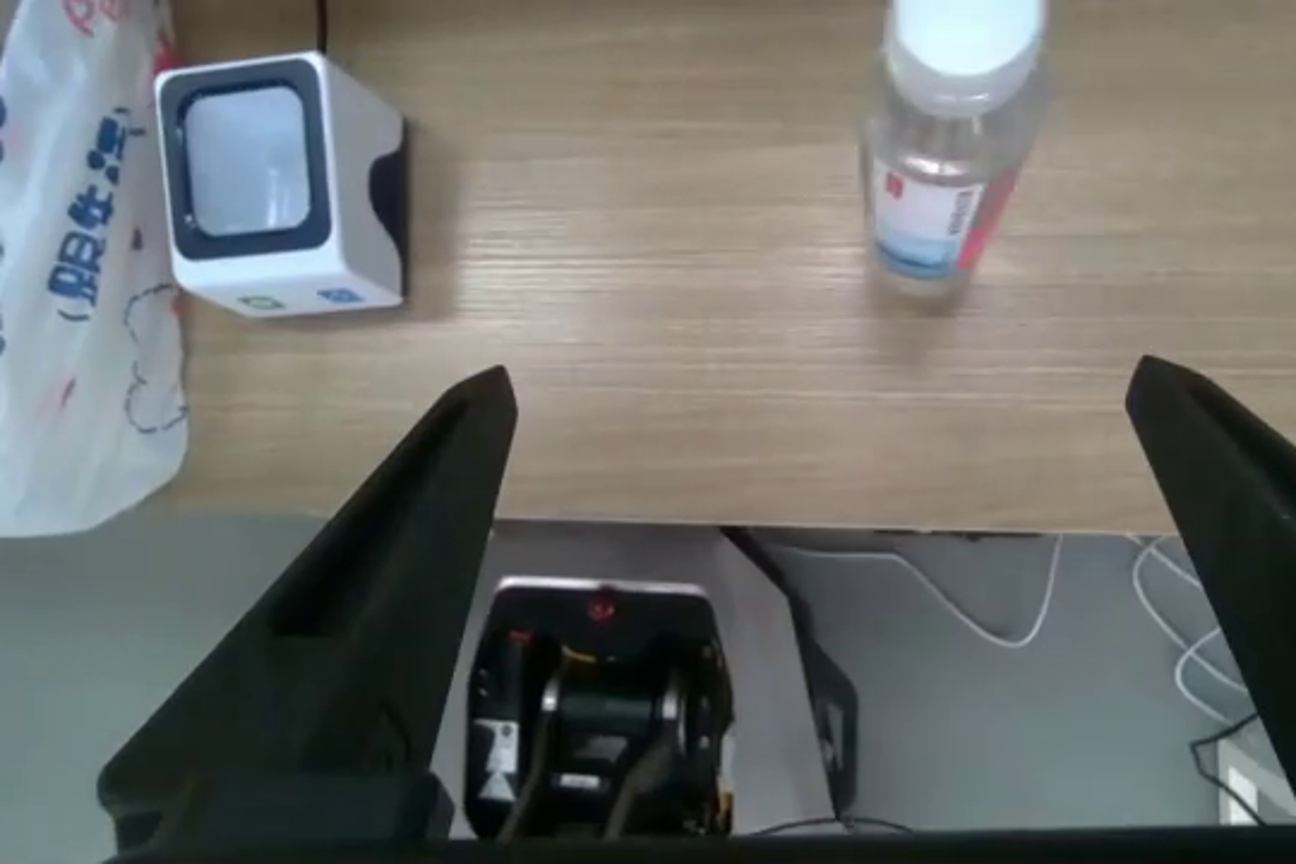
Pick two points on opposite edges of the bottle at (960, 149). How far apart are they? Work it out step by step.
Real span ≈ 4.9 cm
Endpoints: (862, 149), (1028, 149)
Apparent span = 1028 − 862 = 166 px
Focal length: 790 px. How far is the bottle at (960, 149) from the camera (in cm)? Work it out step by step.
Distance = focal length × real span / apparent span = 790 × 4.9 / 166 = 23.3 cm
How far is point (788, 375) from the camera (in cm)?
39.6
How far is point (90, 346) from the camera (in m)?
0.387
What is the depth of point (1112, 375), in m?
0.376
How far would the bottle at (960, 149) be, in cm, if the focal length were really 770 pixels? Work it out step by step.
Distance = focal length × real span / apparent span = 770 × 4.9 / 166 = 22.7 cm
